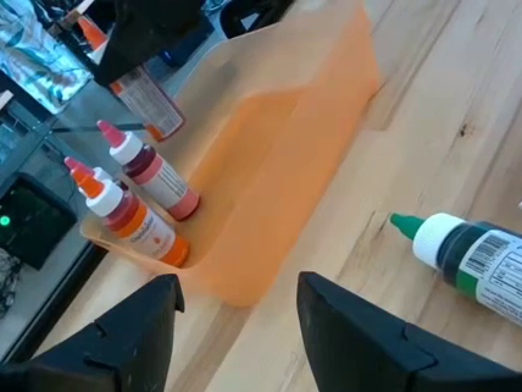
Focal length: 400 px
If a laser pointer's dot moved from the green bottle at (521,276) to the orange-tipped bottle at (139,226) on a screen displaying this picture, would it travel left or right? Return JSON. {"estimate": "left"}
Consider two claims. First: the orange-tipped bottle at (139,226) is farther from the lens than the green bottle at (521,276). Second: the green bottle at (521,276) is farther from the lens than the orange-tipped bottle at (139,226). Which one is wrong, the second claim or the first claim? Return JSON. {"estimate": "the second claim"}
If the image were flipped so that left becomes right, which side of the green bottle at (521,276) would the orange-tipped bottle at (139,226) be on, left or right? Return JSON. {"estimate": "right"}
